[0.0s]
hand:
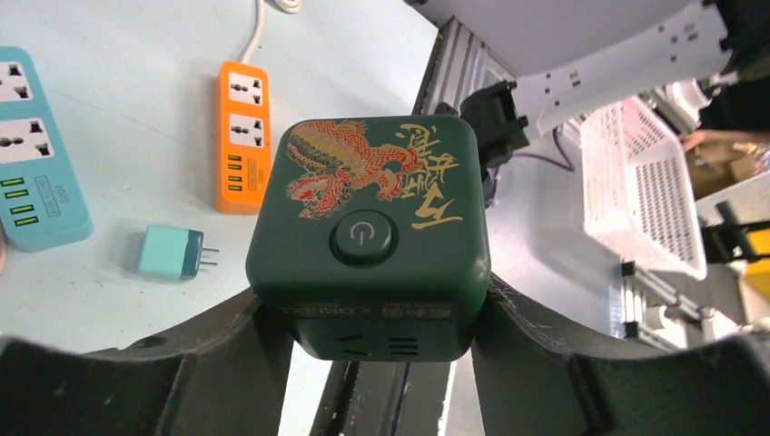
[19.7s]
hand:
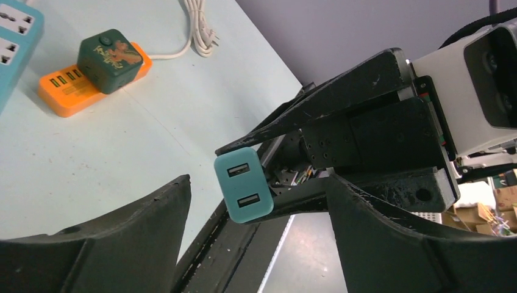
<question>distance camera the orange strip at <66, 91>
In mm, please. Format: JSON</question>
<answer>{"answer_mm": 340}</answer>
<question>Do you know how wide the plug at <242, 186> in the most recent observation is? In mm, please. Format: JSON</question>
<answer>{"answer_mm": 26}</answer>
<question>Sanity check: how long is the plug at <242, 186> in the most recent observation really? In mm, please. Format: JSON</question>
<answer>{"answer_mm": 41}</answer>
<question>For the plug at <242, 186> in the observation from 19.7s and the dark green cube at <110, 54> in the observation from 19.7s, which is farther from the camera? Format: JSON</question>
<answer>{"answer": "dark green cube"}</answer>
